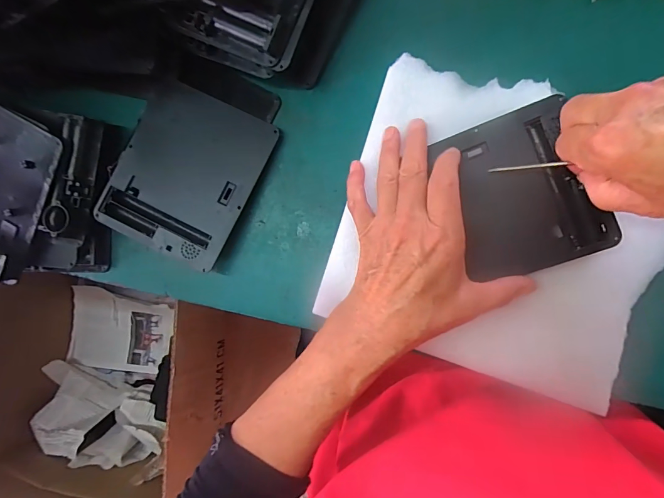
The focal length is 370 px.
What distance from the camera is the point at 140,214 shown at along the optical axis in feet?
1.024

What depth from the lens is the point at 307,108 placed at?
1.026 ft

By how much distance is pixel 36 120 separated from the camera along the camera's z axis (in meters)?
0.298

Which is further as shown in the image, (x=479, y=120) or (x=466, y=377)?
(x=466, y=377)

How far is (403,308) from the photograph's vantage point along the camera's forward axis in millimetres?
239

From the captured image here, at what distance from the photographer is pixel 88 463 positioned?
740mm

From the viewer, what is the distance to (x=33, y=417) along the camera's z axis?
0.760 meters

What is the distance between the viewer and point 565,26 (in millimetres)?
286

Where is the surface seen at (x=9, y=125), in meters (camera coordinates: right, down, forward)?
(-0.257, -0.099, 0.297)

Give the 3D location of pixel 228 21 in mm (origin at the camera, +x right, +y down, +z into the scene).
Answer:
(-73, -161, 264)

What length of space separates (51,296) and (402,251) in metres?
0.910

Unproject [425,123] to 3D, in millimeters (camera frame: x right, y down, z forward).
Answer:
(70, -94, 280)

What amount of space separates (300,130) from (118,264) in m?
0.201

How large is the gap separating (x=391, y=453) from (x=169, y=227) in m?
0.238

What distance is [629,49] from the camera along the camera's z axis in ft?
0.915

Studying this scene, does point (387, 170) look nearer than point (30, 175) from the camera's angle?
Yes

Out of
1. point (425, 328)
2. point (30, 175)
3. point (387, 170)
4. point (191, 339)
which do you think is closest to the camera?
point (425, 328)

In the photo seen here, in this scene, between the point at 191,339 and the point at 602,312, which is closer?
the point at 602,312

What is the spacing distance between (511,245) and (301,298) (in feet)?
0.554

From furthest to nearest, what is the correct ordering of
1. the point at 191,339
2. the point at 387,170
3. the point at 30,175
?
the point at 191,339 → the point at 30,175 → the point at 387,170

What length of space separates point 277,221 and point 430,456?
204 millimetres

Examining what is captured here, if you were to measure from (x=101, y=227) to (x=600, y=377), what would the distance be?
409 mm

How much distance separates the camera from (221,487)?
25.0 centimetres
